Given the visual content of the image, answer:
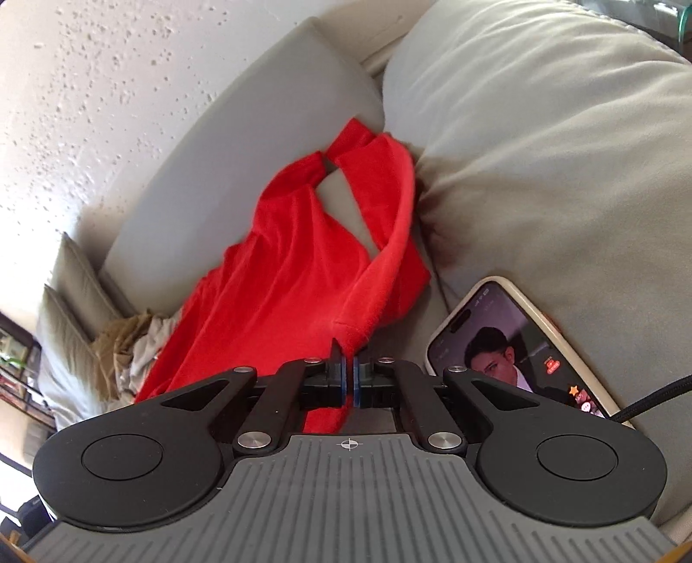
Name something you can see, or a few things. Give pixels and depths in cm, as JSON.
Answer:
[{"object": "cushion", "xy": [562, 151], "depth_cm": 15.5}, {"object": "phone", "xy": [514, 341], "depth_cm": 16.3}]

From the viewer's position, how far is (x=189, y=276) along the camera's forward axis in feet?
2.224

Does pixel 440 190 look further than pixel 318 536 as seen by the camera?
Yes

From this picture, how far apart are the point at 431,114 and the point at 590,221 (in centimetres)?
21.6

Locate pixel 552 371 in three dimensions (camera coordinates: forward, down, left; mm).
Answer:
(138, 50, -102)

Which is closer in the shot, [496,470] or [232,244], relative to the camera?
[496,470]

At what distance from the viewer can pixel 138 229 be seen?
649mm

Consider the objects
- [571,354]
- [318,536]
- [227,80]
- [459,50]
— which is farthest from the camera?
[227,80]

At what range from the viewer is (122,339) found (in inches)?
24.43

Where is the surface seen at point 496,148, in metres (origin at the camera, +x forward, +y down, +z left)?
(0.207, -0.092, -0.104)

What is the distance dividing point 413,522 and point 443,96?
0.336 meters

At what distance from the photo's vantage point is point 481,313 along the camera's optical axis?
18.9 centimetres

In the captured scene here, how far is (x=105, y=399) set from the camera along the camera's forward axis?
645mm

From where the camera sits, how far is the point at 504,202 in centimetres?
19.1

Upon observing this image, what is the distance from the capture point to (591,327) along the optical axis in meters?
0.126

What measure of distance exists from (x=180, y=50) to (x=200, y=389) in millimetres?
707

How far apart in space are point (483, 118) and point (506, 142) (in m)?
0.040

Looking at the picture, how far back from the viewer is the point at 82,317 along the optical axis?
700mm
